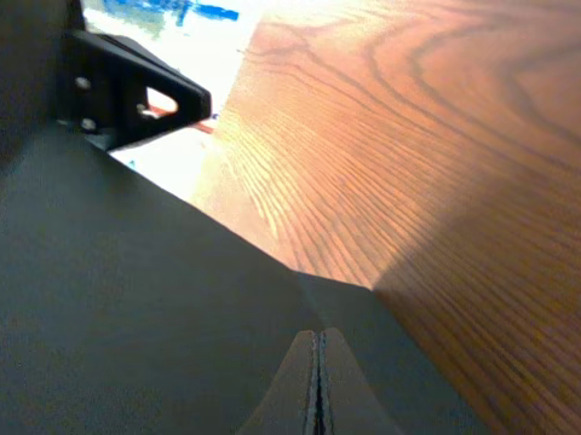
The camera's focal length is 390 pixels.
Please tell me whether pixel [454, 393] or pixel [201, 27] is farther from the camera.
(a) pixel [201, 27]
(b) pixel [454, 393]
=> (a) pixel [201, 27]
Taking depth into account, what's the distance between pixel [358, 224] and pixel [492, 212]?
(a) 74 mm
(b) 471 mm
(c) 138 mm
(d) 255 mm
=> (c) 138 mm
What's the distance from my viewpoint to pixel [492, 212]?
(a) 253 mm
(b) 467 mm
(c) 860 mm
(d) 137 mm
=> (a) 253 mm
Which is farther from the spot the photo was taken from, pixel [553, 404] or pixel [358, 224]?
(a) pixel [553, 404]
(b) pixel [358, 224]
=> (b) pixel [358, 224]
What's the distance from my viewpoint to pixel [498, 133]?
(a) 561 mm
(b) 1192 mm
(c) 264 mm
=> (c) 264 mm
